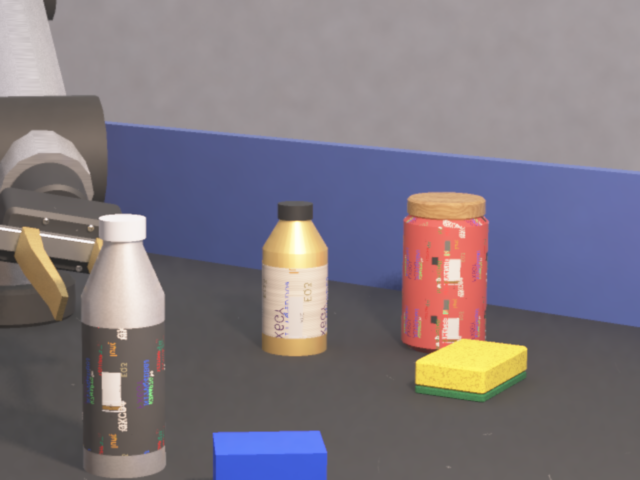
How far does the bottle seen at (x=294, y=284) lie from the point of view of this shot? 146 centimeters
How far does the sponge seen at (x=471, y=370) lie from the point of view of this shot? 133 centimeters
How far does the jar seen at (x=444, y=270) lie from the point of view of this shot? 147 centimeters
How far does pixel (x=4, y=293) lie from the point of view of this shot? 156 centimeters
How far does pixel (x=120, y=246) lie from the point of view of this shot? 112 centimeters
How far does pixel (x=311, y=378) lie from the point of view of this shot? 140 centimeters
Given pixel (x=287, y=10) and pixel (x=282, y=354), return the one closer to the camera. pixel (x=282, y=354)
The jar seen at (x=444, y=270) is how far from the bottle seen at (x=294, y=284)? 13 centimeters
